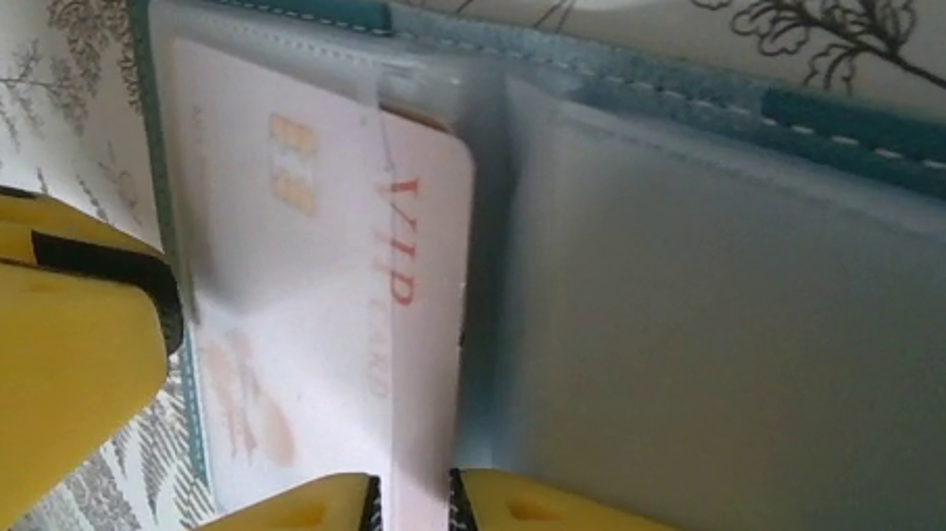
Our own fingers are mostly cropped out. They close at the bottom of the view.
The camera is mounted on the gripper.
in gripper frame, up/down to the card holder at (767, 311)?
A: down 3.5cm
B: up 3.5cm
B
How much left-right adjustment before the fingers are lined up with the card holder at (767, 311)?
A: left 2.8cm
B: right 2.8cm
B
